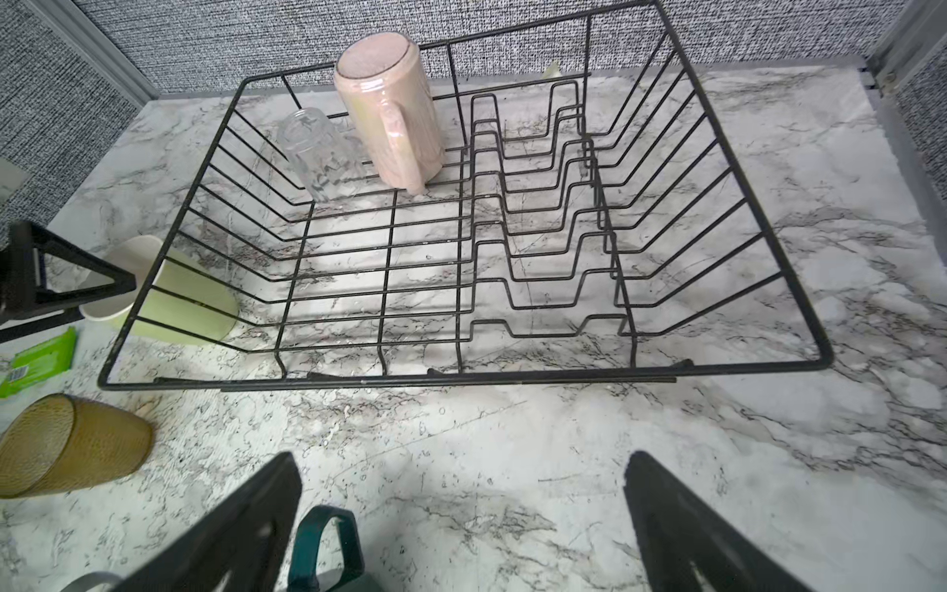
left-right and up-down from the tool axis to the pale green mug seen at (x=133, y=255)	31 cm left; 3 cm down
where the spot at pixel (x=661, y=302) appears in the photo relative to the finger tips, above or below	above
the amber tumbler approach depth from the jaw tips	12 cm
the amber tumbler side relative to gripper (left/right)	left
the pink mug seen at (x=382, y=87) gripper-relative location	6 cm left; 10 cm up; 27 cm forward
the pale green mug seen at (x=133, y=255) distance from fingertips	40 cm
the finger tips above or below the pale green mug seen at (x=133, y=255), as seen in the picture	below
